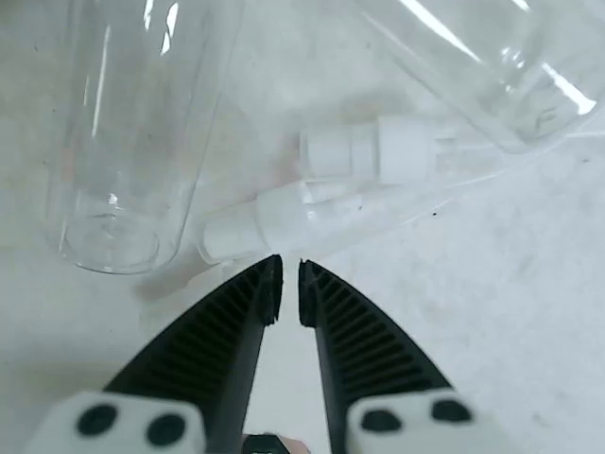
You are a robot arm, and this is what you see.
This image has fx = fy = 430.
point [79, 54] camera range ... 14.2 cm
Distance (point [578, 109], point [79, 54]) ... 17.0 cm
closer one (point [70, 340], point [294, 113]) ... point [294, 113]
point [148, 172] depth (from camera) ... 15.7 cm
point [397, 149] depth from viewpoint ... 14.5 cm
